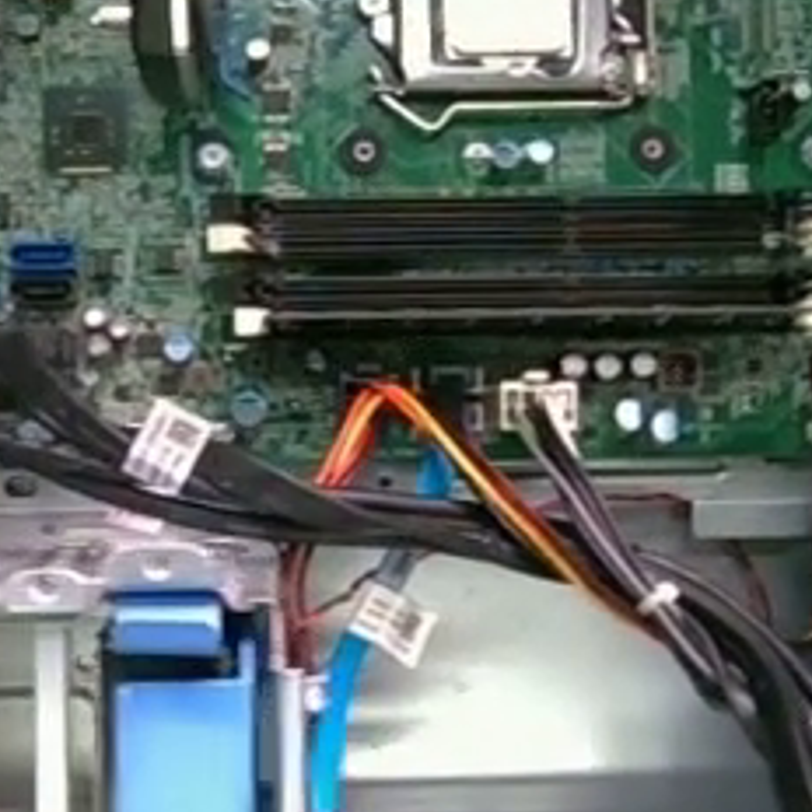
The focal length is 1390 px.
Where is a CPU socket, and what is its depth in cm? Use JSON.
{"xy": [505, 8], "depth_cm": 35.2}
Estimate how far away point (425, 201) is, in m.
0.35
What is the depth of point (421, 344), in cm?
35.3
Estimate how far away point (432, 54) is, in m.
0.35
